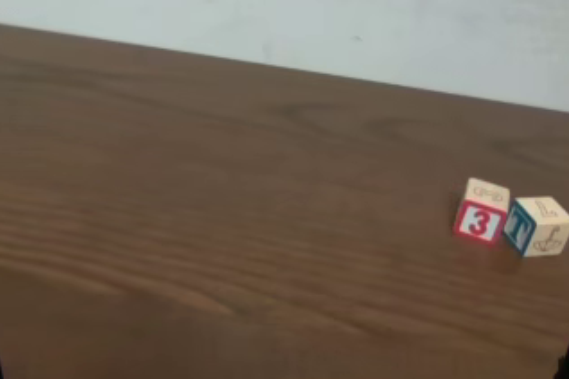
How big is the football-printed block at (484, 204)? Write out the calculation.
Physical size ≈ 3.8 cm
Endpoints: (475, 237), (491, 184)
Size in pixels = √((491 - 475)² + (237 - 184)²) = 55 px
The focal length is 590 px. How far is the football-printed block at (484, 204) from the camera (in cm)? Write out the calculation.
Depth = focal length · physical size / size in pixels = 590 · 3.8 / 55 = 40.8 cm
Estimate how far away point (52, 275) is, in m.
0.325
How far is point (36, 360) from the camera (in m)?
0.278
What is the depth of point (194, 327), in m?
0.308
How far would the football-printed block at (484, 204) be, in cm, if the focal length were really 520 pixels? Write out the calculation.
Depth = focal length · physical size / size in pixels = 520 · 3.8 / 55 = 35.9 cm
